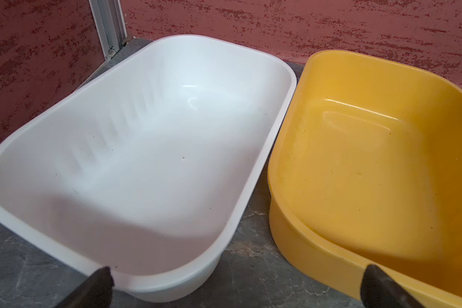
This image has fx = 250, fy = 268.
(1) To protect a centred gripper from the white tub at [120, 180], on which side should a bumper pad go, left or right?
Solution: left
(2) Suppose the yellow tub at [392, 185] gets nudged to the left in the picture; would it end up more centred?
Solution: yes
